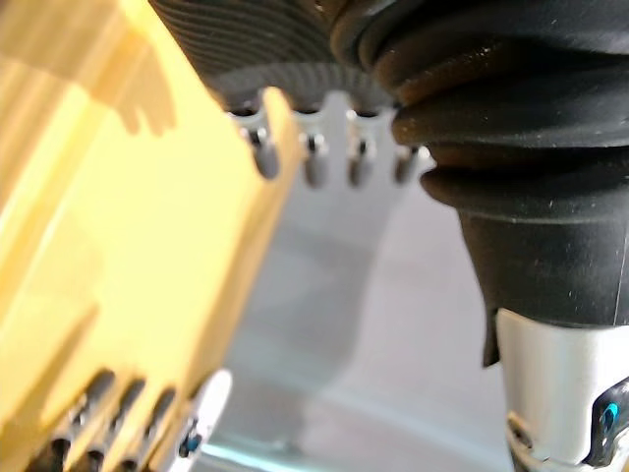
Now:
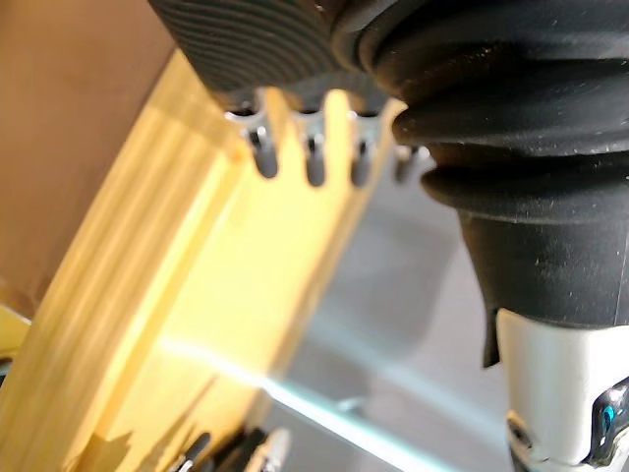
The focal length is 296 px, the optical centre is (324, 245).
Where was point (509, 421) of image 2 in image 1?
on the gripper
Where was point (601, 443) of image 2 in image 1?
on the gripper
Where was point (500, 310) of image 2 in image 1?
on the gripper
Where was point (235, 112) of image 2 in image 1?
on the gripper
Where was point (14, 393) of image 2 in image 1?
out of view
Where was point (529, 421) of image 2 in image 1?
on the gripper
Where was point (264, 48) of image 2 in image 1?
on the gripper
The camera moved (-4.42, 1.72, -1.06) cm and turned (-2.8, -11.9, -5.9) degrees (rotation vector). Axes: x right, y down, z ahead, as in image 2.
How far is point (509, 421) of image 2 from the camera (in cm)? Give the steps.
Match in image 1: it moves with the camera, so can't triangulate
Depth by eye ≈ 11.2 cm
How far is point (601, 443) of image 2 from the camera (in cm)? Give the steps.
Match in image 1: it moves with the camera, so can't triangulate
Depth by eye ≈ 8.7 cm
